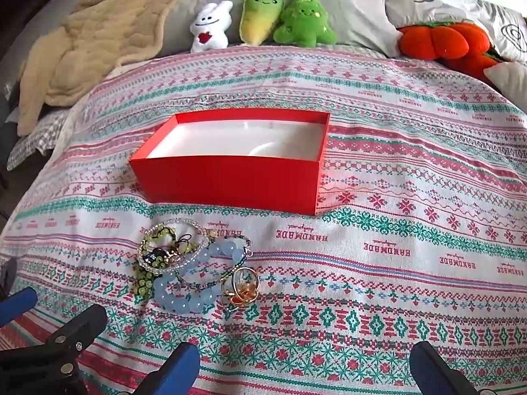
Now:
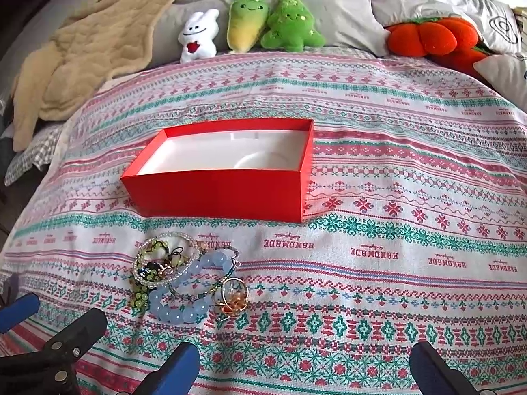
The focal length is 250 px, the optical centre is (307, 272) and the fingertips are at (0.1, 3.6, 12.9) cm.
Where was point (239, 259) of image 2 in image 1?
[250, 248]
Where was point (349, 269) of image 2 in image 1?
[362, 264]
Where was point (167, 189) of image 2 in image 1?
[177, 174]
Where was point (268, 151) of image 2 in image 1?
[283, 142]
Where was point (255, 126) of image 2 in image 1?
[270, 116]
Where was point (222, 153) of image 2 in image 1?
[235, 141]
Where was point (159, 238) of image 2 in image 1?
[166, 224]
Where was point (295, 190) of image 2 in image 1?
[311, 180]
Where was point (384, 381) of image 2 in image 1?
[396, 377]
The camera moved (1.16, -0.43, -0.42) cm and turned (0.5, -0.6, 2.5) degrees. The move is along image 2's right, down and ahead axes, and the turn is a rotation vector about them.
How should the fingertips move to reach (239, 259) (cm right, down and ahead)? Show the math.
Match in image 1: (250, 248)
Lens distortion: too large to triangulate
Estimated depth: about 20.3 cm
Right of the camera: about -5.7 cm
Down from the camera: about -1.1 cm
Offset = (right, down, depth) - fingertips = (-5.7, -1.1, 20.3) - (0.1, 3.6, 12.9) = (-5.8, -4.7, 7.4) cm
Is that point where the fingertips would close? no
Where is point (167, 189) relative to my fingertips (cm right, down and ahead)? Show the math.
Match in image 1: (177, 174)
Lens distortion: too large to triangulate
Estimated depth: about 19.1 cm
Right of the camera: about -12.7 cm
Down from the camera: about -7.6 cm
Offset = (right, down, depth) - fingertips = (-12.7, -7.6, 19.1) - (0.1, 3.6, 12.9) = (-12.8, -11.2, 6.2) cm
Is that point where the fingertips would close? no
